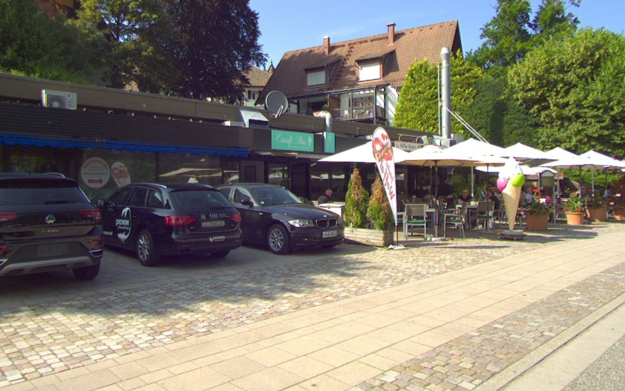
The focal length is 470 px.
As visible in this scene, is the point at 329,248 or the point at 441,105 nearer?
the point at 329,248

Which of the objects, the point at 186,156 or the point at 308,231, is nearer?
the point at 308,231

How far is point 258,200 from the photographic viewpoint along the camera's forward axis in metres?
10.3

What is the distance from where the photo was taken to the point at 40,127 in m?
9.86

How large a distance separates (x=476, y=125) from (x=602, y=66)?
707 centimetres

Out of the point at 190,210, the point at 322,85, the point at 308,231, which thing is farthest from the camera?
the point at 322,85

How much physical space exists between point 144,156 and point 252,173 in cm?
541

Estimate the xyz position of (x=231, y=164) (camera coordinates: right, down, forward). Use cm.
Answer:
(-333, -119, 1894)

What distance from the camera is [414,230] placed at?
14.2m

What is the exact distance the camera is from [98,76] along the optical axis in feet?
129

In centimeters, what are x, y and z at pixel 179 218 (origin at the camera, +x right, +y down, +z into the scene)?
(-225, 37, 771)

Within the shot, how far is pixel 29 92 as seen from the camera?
12501 millimetres

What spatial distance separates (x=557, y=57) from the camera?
1196 inches

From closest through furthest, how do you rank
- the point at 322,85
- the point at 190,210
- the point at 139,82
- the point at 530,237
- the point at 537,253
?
the point at 190,210 < the point at 537,253 < the point at 530,237 < the point at 139,82 < the point at 322,85

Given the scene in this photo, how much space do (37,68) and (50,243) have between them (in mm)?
20614

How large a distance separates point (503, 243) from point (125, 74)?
29719mm

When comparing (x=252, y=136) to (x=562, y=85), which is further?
(x=562, y=85)

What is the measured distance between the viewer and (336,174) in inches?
850

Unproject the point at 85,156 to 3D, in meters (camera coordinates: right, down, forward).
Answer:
(-6.21, -1.01, 12.16)

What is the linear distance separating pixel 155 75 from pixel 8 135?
26.6m

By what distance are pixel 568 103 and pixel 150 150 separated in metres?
26.6

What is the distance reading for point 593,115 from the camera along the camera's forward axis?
2835cm

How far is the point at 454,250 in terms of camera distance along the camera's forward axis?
1041cm
